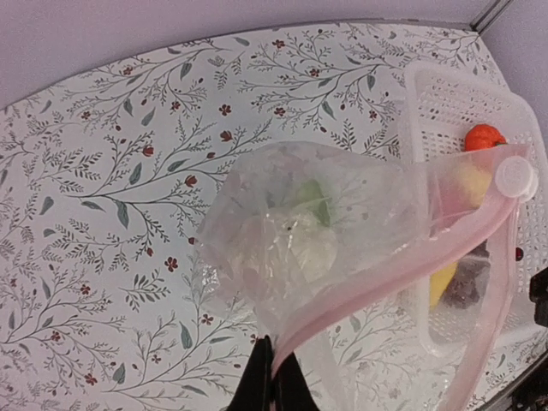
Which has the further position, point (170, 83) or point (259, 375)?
point (170, 83)

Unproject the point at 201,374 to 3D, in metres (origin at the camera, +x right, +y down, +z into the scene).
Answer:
(-0.085, 0.212, 0.308)

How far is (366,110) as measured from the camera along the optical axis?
0.400 m

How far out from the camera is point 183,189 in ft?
1.159

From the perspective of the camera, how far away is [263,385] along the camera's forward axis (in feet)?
0.215

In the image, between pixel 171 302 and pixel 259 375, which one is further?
pixel 171 302

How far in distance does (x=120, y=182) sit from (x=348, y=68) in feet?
1.223

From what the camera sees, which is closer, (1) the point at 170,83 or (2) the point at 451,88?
(2) the point at 451,88

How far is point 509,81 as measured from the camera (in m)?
0.484

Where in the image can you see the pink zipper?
(402, 258)

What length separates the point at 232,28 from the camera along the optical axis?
42.0 cm

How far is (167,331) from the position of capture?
0.316 m

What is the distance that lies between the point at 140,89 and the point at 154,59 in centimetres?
5.7

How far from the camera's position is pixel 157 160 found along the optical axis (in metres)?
0.358

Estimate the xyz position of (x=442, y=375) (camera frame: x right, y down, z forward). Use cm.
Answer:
(25.0, 25.4, 32.4)

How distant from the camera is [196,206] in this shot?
1.149 feet

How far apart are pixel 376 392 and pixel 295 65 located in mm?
480

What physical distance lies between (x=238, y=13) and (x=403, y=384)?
0.600 metres
